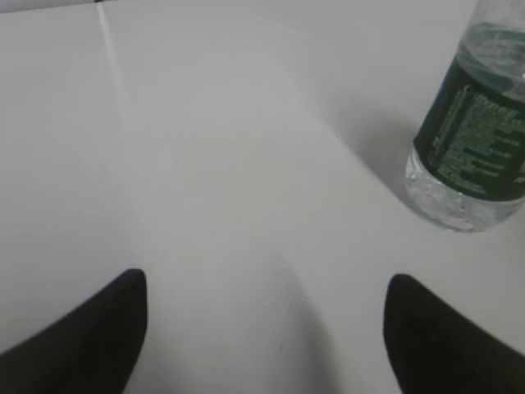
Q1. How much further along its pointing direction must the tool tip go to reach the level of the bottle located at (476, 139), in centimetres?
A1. 6.9 centimetres

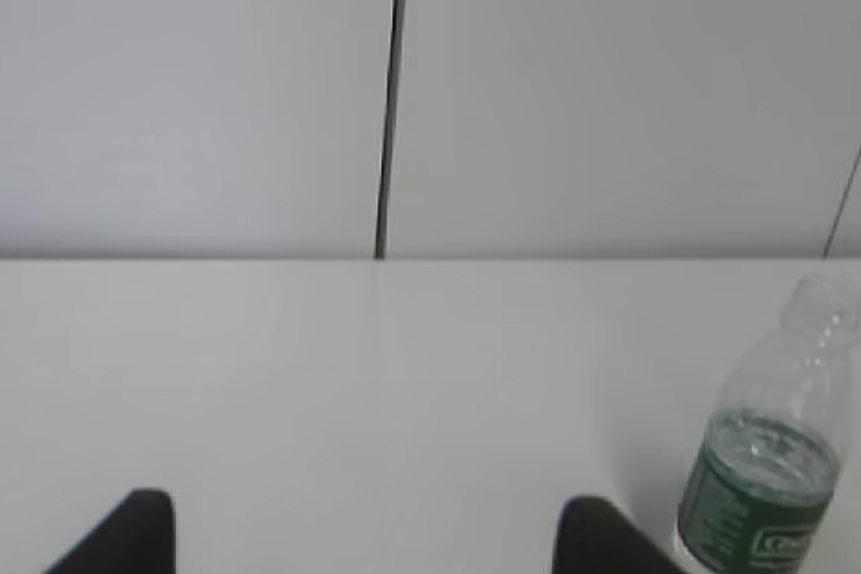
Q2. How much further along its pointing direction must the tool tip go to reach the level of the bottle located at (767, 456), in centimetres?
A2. 26.0 centimetres

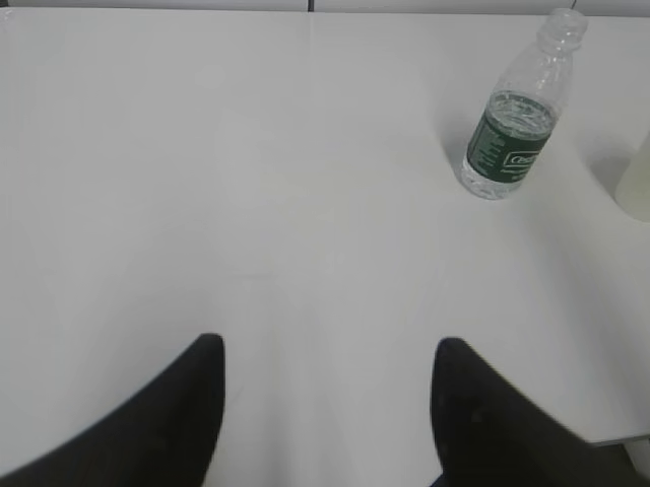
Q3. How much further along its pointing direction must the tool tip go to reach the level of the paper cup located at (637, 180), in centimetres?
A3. 34.2 centimetres

